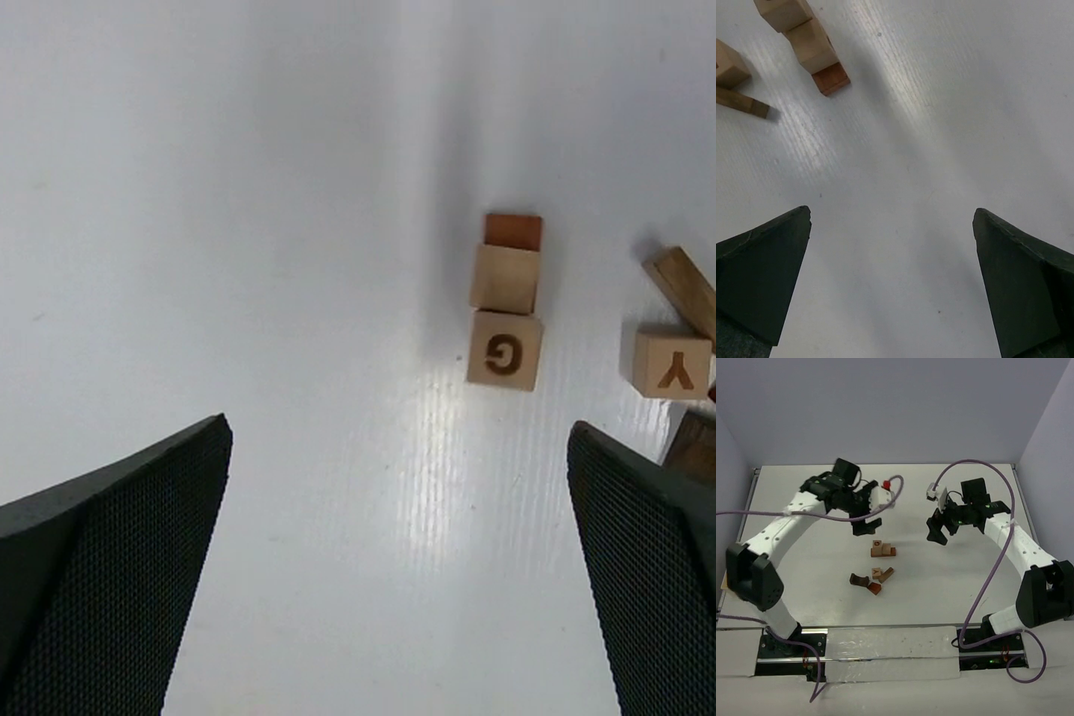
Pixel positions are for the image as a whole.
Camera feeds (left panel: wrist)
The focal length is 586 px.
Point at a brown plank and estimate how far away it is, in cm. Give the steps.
Position in the image: (697, 298)
Edges: (680, 317), (715, 289)
Apparent size = √((715 − 680)² + (317 − 289)²) = 45 px
Real size ≈ 2.1 cm
Depth = focal length × real size / apparent size = 586 × 2.1 / 45 = 27.3 cm
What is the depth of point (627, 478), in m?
0.105
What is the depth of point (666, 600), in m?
0.089
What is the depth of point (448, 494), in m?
0.338
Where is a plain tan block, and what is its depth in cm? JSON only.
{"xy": [505, 278], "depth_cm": 26.9}
